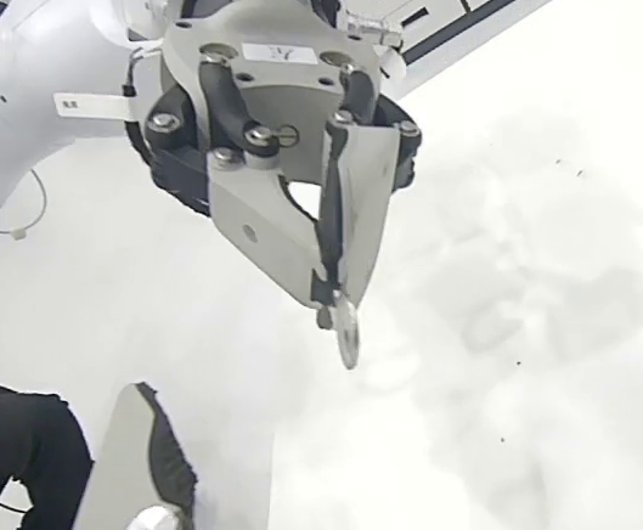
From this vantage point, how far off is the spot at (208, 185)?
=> 0.19 m.
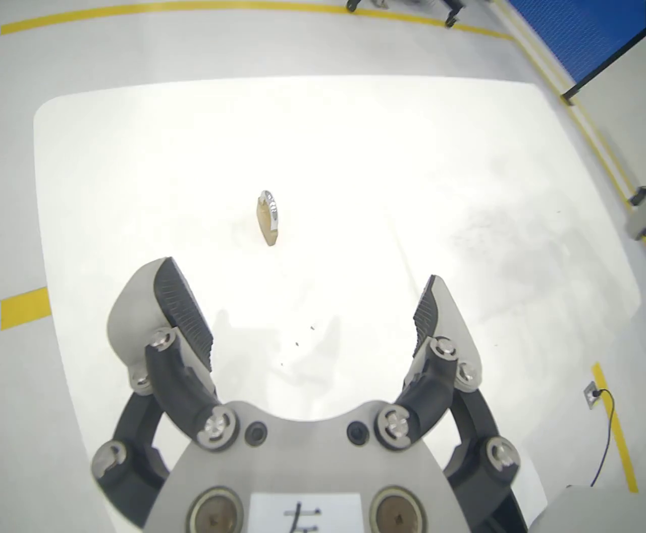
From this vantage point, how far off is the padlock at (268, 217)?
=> 0.22 m.
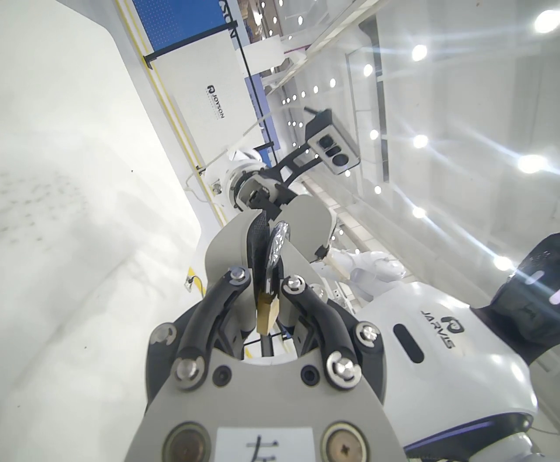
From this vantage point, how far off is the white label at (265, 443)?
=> 0.05 m.
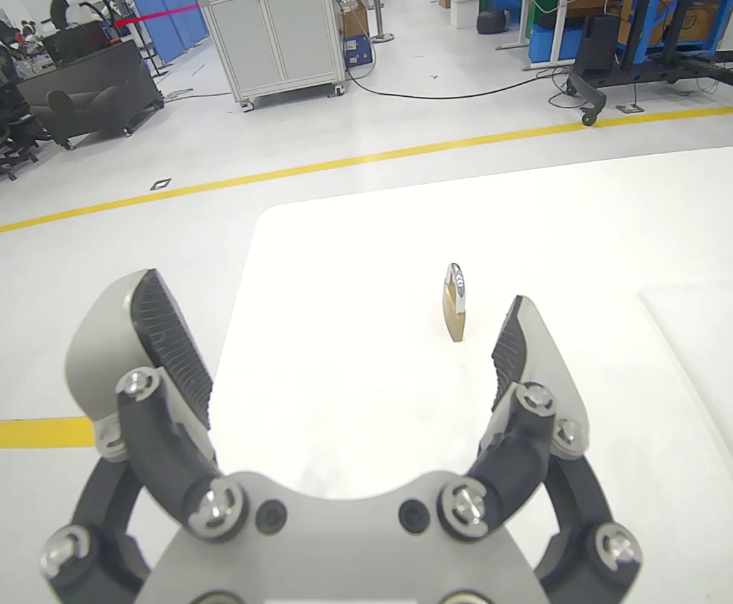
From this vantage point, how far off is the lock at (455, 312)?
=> 0.26 m.
